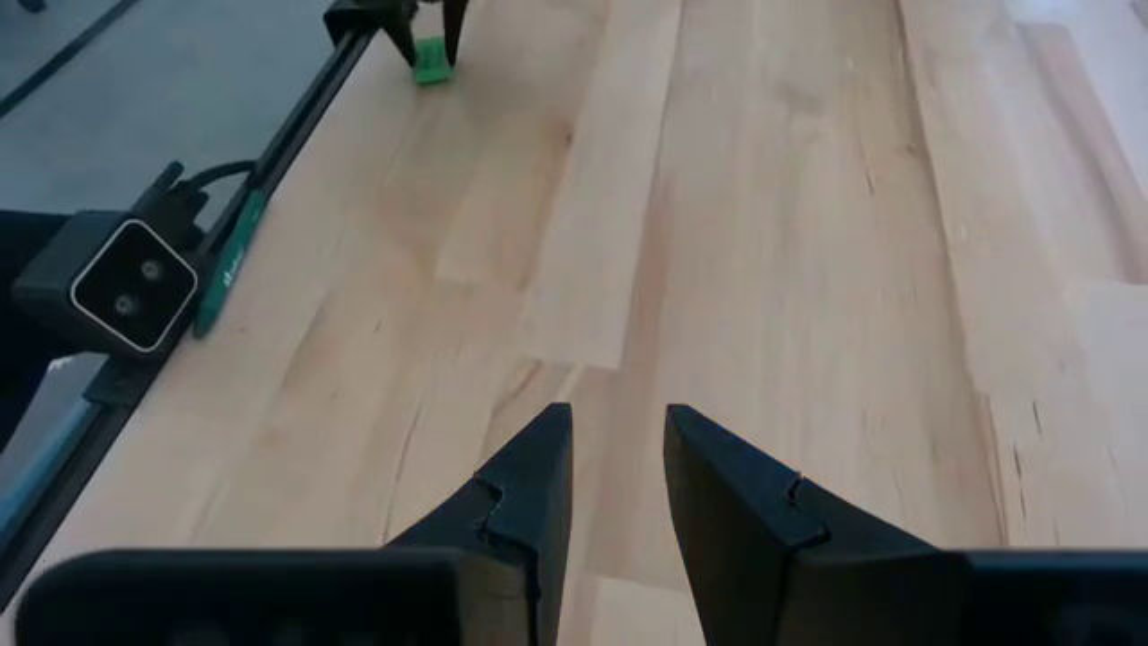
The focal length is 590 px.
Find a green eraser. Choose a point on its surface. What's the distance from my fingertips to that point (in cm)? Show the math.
Where the fingertips would meet: pixel (629, 427), depth ≈ 10.9 cm
Green eraser: pixel (433, 69), depth ≈ 34.6 cm
Forward = object depth - fingertip depth = 34.6 - 10.9 = 23.7 cm
Right of the fingertips ≈ -9.3 cm
Down from the fingertips ≈ -17.2 cm
Total distance = √(forward² + right² + down²) = √(23.7² + (-9.3)² + (-17.2)²) = 30.7 cm
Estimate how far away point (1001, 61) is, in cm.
33.4
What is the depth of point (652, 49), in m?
0.36
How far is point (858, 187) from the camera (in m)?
0.29
